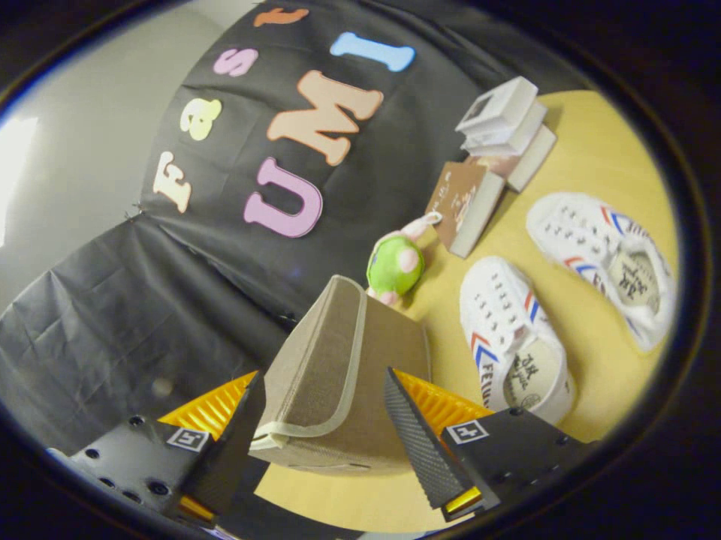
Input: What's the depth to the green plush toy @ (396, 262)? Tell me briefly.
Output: Close to 47.2 centimeters.
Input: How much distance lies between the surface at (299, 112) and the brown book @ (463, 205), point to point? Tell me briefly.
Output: About 76.6 centimeters.
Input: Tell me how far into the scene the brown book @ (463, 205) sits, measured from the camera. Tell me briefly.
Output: The brown book @ (463, 205) sits about 40.6 centimeters away.
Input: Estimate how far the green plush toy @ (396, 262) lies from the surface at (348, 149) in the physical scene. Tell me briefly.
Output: Close to 59.3 centimeters.
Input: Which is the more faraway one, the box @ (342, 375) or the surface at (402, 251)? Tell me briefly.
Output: The surface at (402, 251) is further away.
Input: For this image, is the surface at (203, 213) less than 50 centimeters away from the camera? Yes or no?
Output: No
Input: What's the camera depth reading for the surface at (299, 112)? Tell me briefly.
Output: Somewhere near 73.7 centimeters.
